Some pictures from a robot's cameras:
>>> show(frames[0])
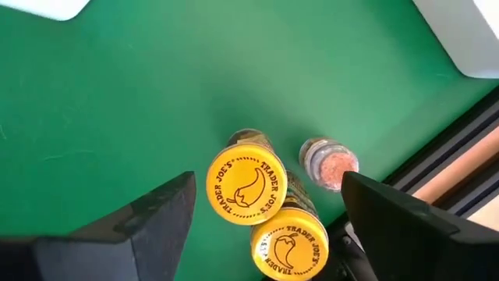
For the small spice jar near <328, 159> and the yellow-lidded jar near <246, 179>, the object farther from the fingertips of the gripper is the small spice jar.
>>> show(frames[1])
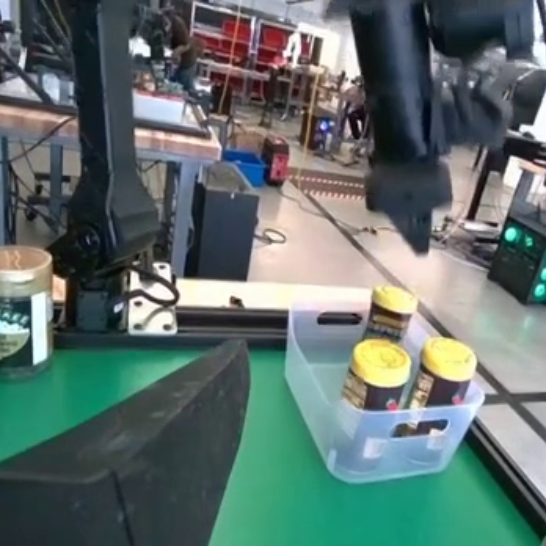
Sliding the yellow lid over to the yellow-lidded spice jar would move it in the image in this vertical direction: up.
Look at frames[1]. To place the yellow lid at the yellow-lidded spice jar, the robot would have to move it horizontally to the left in the image.
